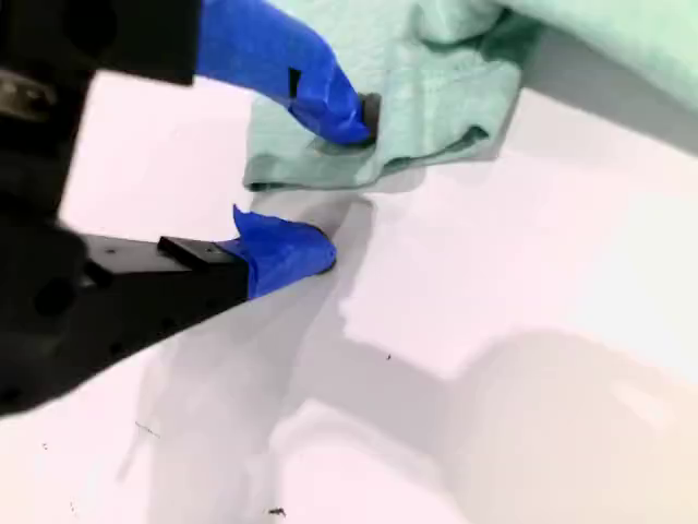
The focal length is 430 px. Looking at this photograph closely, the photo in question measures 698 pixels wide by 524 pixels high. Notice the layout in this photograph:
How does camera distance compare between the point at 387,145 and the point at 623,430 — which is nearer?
the point at 623,430

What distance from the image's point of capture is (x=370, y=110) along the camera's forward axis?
0.133 metres

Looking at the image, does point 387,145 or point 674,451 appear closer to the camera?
point 674,451

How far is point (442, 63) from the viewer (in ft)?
0.421

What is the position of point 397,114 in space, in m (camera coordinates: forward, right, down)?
(0.129, 0.014, -0.046)

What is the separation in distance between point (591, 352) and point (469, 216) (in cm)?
4.7

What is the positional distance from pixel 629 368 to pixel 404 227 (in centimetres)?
7.0

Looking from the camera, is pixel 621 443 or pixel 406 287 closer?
pixel 621 443

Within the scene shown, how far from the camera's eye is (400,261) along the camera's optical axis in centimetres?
13.3

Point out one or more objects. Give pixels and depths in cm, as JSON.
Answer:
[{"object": "crumpled sleeve", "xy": [436, 66], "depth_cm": 12.9}]

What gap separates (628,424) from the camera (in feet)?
0.305

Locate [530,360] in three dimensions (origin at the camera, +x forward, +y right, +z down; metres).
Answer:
(0.107, 0.044, 0.023)

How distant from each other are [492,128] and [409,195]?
0.103 feet

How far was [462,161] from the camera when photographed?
0.127m

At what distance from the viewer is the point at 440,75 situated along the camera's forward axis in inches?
5.06

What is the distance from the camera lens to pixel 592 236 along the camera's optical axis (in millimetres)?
104

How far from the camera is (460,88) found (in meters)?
0.124
